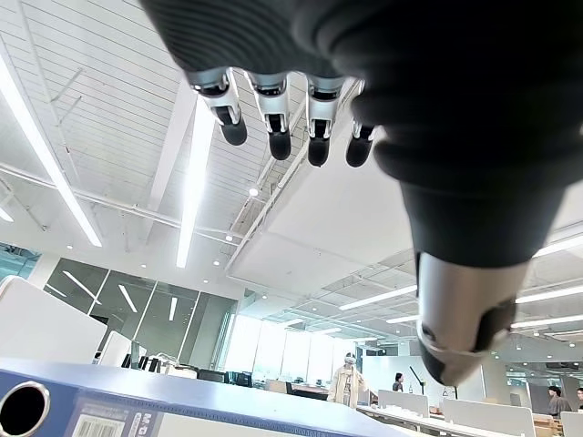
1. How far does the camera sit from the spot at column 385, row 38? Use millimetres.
Around 51 mm.
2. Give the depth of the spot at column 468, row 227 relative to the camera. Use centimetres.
Around 6.1 cm.
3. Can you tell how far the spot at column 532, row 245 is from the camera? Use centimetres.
Around 6.2 cm.
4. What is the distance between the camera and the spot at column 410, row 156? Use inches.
Around 2.3 in.
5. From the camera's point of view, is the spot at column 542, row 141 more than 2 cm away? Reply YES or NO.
YES.
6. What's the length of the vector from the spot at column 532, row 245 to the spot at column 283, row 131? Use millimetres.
Around 144 mm.
